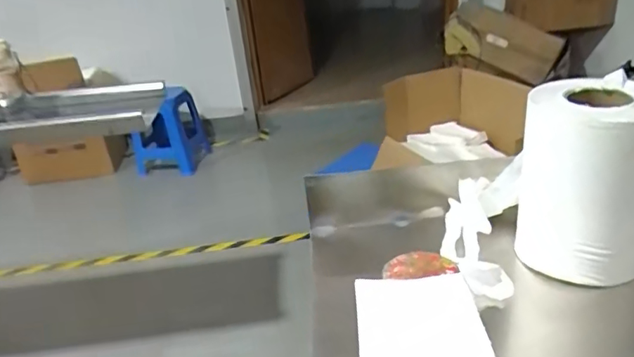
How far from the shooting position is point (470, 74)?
2354 millimetres

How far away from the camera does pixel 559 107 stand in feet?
2.219

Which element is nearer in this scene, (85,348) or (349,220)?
(349,220)

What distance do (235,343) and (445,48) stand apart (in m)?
1.546

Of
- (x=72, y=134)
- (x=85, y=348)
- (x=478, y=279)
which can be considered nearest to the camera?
(x=478, y=279)

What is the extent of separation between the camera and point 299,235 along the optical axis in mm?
2599

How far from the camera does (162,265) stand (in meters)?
2.579

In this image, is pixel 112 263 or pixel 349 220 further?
pixel 112 263

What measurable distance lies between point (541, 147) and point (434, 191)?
19.3 centimetres

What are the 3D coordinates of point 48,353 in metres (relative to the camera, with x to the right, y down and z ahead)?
(-1.001, 0.655, 2.029)

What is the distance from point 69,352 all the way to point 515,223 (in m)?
1.835

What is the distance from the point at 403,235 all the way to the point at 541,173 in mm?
250

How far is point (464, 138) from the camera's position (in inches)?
89.09

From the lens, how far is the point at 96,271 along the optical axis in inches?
99.33

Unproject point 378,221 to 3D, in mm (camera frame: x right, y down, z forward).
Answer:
(102, 72, 884)

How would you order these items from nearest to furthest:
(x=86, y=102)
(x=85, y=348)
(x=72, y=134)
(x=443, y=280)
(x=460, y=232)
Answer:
(x=443, y=280), (x=460, y=232), (x=72, y=134), (x=86, y=102), (x=85, y=348)

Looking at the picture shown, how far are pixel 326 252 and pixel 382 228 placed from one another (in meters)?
0.102

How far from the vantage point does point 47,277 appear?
8.293 feet

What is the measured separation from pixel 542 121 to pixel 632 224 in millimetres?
170

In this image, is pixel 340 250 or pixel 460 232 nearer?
pixel 460 232

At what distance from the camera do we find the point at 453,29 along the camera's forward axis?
2372 mm

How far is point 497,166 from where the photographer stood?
0.819m

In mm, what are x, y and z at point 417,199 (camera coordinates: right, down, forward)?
(166, 35, 874)
